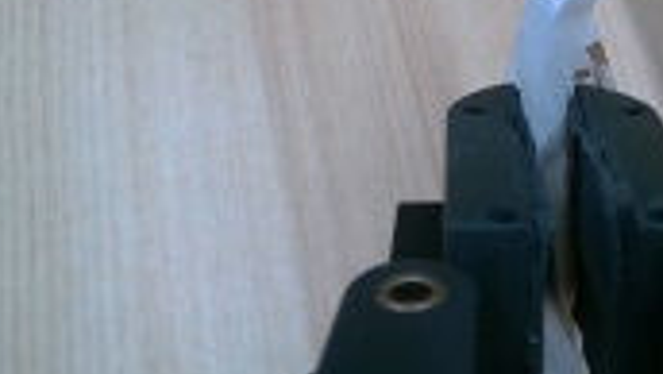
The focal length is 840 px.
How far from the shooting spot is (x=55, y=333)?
0.151 meters

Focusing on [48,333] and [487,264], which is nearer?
[487,264]

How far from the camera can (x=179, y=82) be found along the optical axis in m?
0.167

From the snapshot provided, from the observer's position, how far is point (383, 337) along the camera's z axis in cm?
6.5

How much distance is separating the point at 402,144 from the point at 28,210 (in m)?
0.067

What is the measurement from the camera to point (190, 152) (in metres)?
0.161

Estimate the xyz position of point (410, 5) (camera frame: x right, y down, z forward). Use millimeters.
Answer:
(16, -36, 166)

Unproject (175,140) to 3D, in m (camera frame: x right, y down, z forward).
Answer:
(-0.028, -0.009, 0.162)

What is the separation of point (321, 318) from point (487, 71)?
55mm

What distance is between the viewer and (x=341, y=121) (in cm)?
15.9

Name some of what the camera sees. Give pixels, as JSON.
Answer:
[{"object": "thin white sachet", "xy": [556, 21]}]

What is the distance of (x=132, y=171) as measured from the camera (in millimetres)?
161

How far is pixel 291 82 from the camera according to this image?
6.43 inches

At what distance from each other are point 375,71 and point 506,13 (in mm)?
29

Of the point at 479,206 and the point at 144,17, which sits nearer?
the point at 479,206

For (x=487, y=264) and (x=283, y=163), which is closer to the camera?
(x=487, y=264)

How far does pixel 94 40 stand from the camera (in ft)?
0.571

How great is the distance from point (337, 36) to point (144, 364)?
6.8cm
